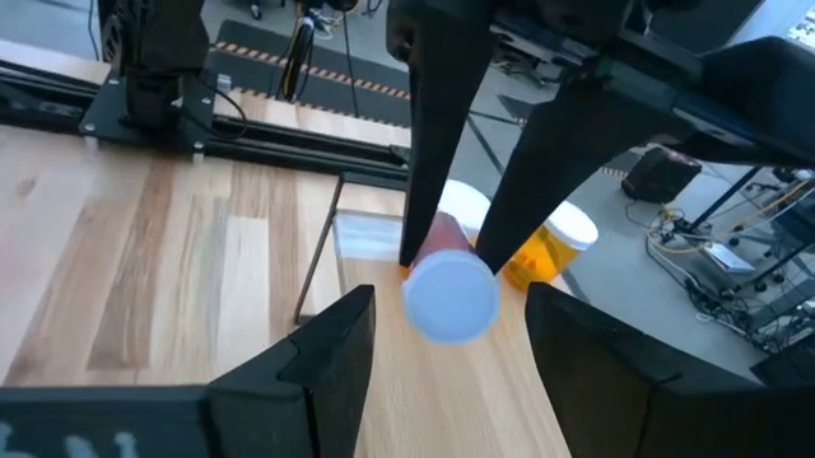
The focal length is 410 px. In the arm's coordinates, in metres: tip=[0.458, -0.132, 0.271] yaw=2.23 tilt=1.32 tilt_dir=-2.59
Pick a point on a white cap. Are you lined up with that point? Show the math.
White cap: at (451, 285)
Where the gripper would land, going straight down: (437, 325)
Error right in the picture ≈ 0.001 m
Error up in the picture ≈ 0.007 m
Picture right, in the arm's axes = (cos(yaw), sin(yaw)) = (cos(2.23), sin(2.23)) = (-0.612, 0.790)
Picture up, in the arm's axes = (-sin(yaw), cos(yaw)) = (-0.790, -0.612)
Move = error right × picture right + error up × picture up = 0.001 × (-0.612, 0.790) + 0.007 × (-0.790, -0.612) = (-0.006, -0.003) m
Target = tip + move = (0.458, -0.132) + (-0.006, -0.003) = (0.452, -0.135) m
Distance to move = √((-0.006)² + (-0.003)²) = 0.007 m
Lined up (within 0.02 m)? 0.007 < 0.02, so yes
